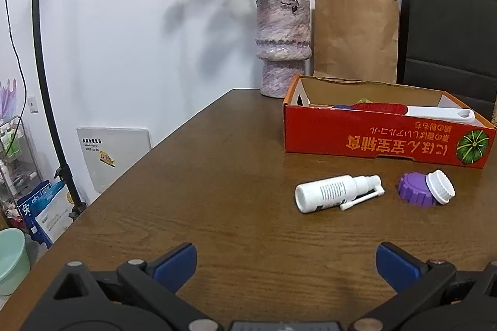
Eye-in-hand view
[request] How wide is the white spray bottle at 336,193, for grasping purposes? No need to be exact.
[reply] 3 cm
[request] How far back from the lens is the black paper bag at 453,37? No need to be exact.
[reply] 50 cm
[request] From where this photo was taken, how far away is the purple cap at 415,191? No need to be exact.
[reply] 29 cm
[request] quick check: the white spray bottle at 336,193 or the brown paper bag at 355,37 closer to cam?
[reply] the white spray bottle
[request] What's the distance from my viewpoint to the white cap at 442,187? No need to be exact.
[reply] 28 cm
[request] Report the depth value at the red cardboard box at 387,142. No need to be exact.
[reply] 37 cm
